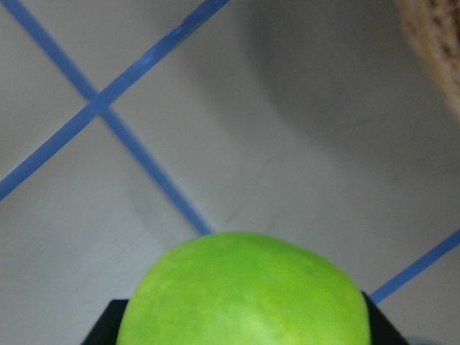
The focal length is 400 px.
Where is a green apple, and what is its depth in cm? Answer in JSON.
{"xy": [239, 299], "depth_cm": 13.1}
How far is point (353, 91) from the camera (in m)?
0.272
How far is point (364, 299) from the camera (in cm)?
13.9
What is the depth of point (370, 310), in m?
0.132
